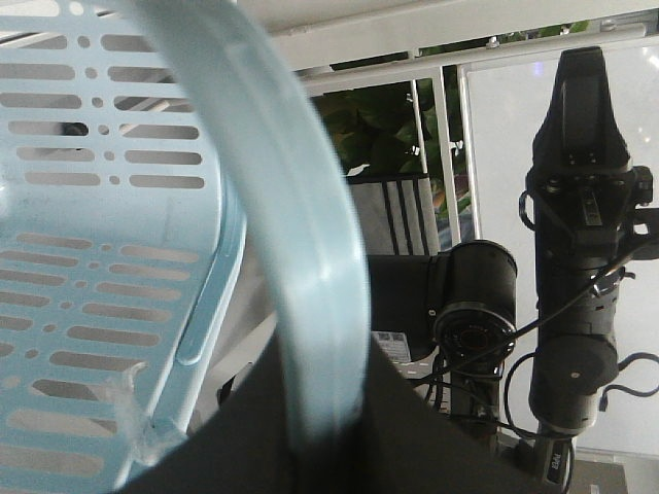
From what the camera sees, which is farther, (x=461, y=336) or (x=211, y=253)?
(x=461, y=336)

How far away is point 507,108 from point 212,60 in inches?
41.71

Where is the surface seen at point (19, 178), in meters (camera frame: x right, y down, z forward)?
(-0.182, -0.028, 0.314)

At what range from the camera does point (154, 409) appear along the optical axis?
24.1cm

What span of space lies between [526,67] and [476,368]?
0.751 meters

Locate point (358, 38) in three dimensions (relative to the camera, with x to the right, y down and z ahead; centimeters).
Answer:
(10.4, -45.9, 126.6)

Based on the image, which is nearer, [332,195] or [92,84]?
[332,195]

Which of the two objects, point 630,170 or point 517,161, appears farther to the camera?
point 517,161

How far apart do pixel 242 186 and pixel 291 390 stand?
3.1cm

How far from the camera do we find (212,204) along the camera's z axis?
0.320 metres

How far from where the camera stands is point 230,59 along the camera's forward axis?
0.222 ft

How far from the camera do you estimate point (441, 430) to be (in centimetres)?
7.1

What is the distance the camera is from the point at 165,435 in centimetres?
23.2

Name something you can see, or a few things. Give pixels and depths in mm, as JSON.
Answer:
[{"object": "pale blue handle", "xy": [310, 248], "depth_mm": 71}]

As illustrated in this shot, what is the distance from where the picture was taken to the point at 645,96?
3.096ft

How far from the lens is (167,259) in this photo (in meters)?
0.321

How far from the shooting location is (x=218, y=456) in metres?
0.066

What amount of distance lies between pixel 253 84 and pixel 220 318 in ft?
0.781
